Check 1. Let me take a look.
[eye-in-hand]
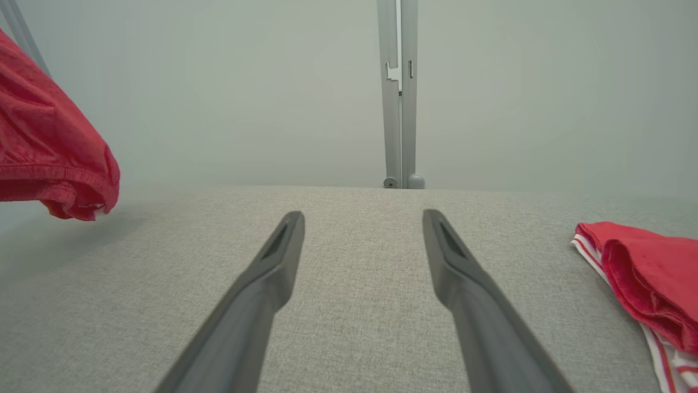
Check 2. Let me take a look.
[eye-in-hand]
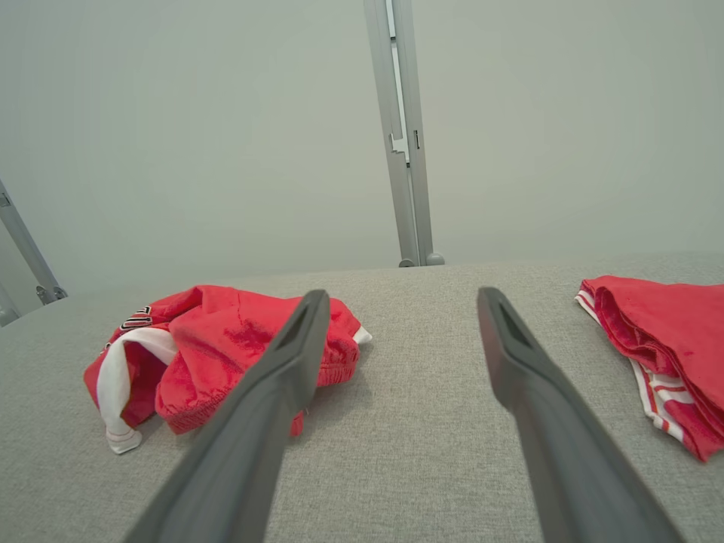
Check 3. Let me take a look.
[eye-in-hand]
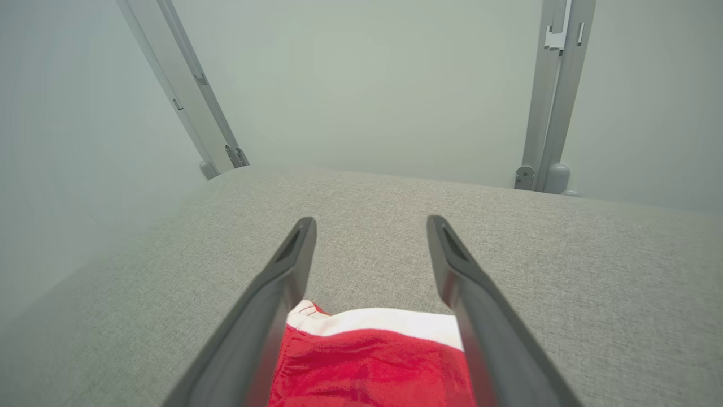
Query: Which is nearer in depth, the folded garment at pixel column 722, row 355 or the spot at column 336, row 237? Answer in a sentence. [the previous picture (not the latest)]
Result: Between the folded garment at pixel column 722, row 355 and the spot at column 336, row 237, the one more in the foreground is the folded garment at pixel column 722, row 355.
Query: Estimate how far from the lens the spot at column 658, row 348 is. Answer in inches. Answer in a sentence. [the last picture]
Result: The estimated depth of the spot at column 658, row 348 from the camera is 6.6 inches.
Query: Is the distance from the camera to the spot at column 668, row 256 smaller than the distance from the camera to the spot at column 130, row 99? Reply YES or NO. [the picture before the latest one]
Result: YES
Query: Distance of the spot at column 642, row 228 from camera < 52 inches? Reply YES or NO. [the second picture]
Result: YES
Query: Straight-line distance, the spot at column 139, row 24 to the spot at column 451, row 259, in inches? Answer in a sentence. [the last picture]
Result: The actual distance between the spot at column 139, row 24 and the spot at column 451, row 259 is close to 40.7 inches.
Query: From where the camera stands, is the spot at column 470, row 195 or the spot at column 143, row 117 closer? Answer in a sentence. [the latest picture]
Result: Comparing how far the spot at column 470, row 195 and the spot at column 143, row 117 are from the camera, the nearer is the spot at column 470, row 195.
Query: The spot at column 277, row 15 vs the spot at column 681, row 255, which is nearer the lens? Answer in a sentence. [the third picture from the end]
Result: Of the two, the spot at column 277, row 15 and the spot at column 681, row 255, the one nearest the camera is the spot at column 681, row 255.
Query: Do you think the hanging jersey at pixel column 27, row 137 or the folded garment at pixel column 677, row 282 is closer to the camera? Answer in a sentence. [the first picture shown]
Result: Looking at the hanging jersey at pixel column 27, row 137 and the folded garment at pixel column 677, row 282, the camera sits closer to the folded garment.
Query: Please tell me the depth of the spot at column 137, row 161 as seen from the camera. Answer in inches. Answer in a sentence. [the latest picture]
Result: The spot at column 137, row 161 has a depth from the camera of 30.2 inches.
